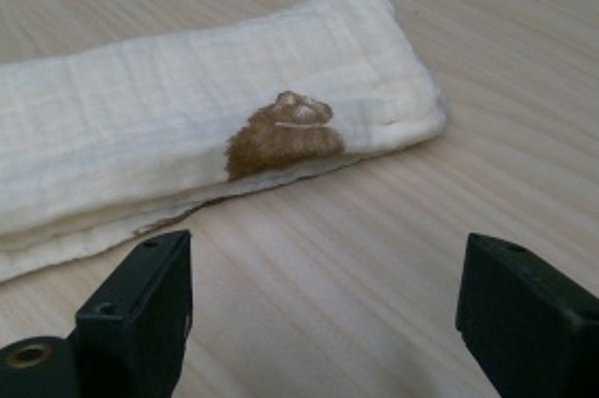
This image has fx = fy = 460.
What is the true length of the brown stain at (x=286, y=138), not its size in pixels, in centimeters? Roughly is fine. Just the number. 4
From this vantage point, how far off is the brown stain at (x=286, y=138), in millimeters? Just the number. 149
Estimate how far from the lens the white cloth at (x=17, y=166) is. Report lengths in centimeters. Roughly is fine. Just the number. 15
